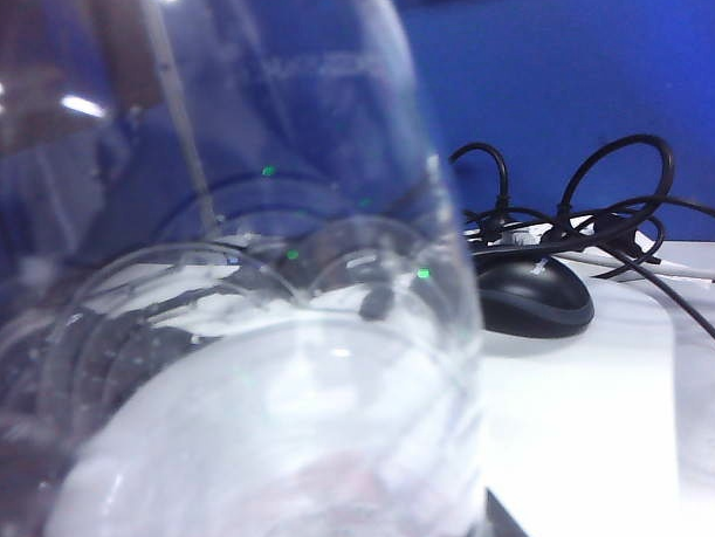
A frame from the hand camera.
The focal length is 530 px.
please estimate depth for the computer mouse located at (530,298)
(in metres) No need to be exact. 0.28
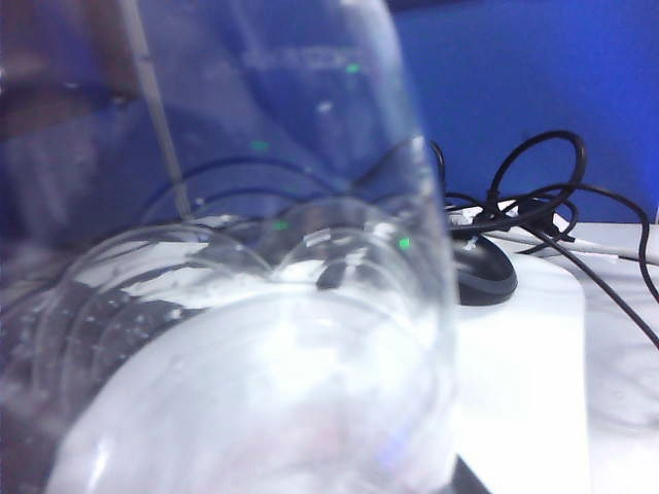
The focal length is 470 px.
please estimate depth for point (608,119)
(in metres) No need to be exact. 0.41
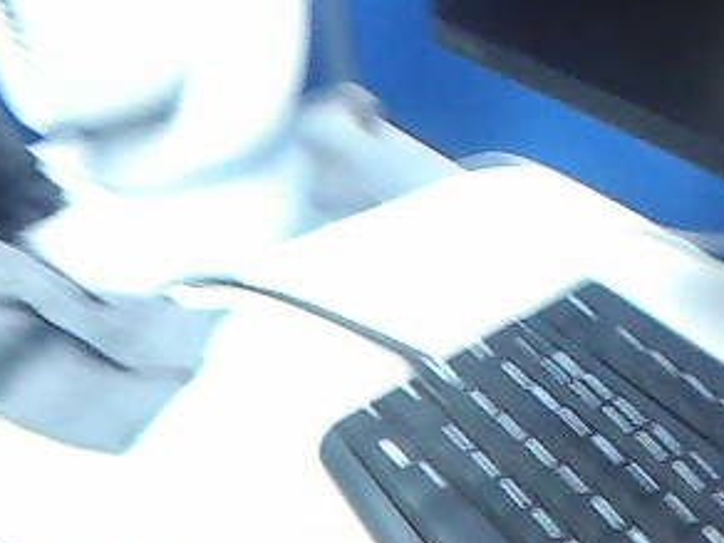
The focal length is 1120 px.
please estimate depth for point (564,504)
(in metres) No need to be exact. 0.41
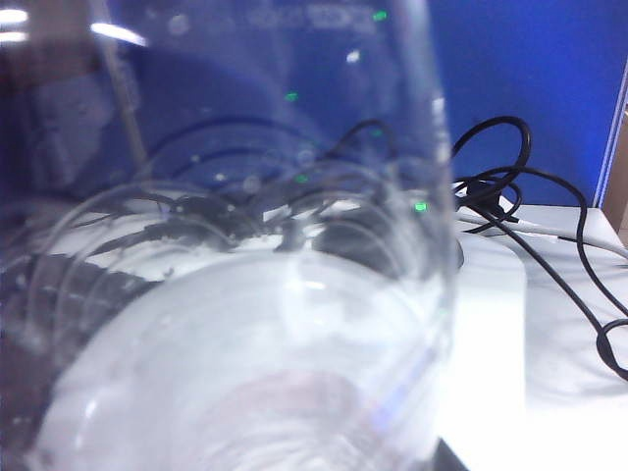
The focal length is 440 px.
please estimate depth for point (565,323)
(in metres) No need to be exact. 0.32
